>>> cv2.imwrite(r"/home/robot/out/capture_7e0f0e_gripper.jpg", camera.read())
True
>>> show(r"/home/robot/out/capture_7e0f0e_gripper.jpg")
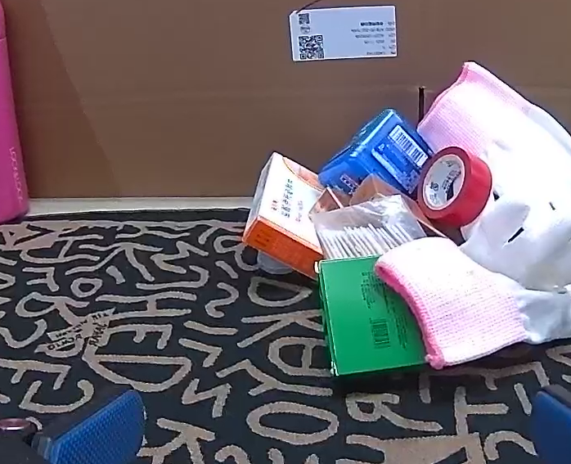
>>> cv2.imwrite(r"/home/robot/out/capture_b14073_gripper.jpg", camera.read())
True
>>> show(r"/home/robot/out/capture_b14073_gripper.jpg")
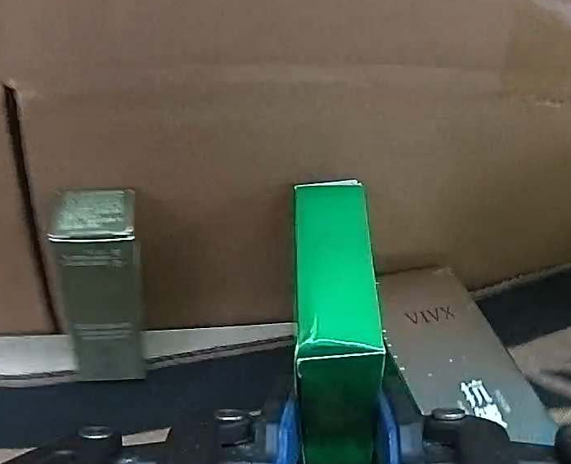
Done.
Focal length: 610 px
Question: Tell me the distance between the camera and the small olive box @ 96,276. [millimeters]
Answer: 170 mm

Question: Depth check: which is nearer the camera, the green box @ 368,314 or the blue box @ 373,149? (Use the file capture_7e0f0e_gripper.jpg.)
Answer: the green box

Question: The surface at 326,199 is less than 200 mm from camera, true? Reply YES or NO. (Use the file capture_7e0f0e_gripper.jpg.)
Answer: NO

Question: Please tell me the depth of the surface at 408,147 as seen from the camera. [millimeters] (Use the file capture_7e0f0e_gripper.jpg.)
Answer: 409 mm

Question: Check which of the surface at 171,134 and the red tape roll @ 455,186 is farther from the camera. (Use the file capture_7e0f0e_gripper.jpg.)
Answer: the surface at 171,134

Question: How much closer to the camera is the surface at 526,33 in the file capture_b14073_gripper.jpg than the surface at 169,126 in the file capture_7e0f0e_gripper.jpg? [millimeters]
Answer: 331 mm

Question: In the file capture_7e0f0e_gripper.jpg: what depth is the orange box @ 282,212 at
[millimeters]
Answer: 392 mm

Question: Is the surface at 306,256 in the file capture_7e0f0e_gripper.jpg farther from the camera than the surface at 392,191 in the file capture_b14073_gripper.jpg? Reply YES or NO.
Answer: YES

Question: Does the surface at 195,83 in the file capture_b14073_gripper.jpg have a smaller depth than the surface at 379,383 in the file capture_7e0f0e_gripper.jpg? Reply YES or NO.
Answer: YES

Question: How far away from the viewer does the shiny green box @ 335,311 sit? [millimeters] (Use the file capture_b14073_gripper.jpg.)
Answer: 134 mm

